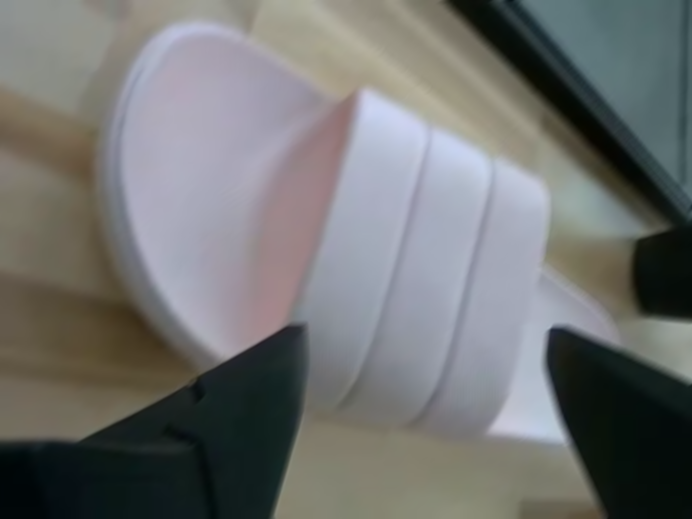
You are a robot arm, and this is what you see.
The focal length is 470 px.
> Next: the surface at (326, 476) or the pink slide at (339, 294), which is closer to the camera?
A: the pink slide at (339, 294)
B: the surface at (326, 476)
A
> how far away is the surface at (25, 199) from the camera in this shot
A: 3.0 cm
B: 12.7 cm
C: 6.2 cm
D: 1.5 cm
B
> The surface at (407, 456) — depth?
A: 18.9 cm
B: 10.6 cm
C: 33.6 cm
A
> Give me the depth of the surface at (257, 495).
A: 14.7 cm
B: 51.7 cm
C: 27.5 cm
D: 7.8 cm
D
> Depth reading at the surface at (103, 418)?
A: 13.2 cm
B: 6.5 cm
A
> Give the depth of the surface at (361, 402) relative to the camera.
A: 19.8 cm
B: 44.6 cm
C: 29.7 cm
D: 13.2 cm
D
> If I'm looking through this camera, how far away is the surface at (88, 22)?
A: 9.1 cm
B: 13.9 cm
B
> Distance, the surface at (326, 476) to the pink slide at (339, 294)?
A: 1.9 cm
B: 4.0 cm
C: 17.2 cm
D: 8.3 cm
D
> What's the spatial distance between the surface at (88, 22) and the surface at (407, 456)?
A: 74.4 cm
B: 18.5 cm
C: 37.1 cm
B
